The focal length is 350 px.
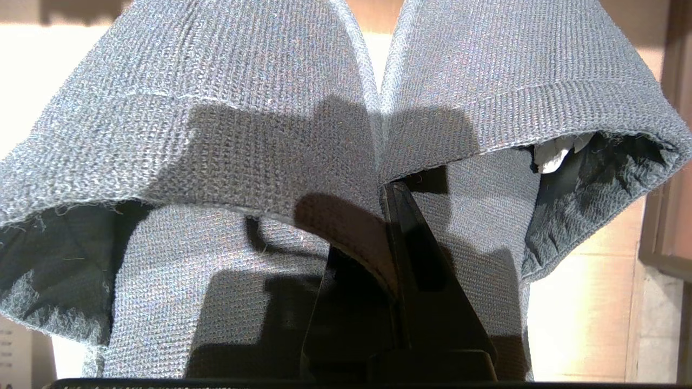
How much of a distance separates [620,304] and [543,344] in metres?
0.124

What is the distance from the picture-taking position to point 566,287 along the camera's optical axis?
0.496 metres

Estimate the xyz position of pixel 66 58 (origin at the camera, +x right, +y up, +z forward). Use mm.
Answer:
(-429, 211, 524)

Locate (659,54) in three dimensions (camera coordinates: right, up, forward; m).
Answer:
(0.457, 0.208, 0.505)

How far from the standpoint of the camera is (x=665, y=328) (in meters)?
0.493

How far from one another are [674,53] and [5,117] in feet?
3.322

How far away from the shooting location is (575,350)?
1.641 ft

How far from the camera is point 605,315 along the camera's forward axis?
1.625 ft

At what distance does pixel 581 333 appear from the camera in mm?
498

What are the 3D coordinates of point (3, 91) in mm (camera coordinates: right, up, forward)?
(-532, 161, 531)

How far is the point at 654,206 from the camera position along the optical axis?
18.51 inches

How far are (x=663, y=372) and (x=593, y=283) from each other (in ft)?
0.531

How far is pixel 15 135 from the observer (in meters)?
0.535

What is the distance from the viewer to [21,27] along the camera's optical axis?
1.713ft

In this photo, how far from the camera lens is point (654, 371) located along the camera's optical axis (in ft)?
1.625
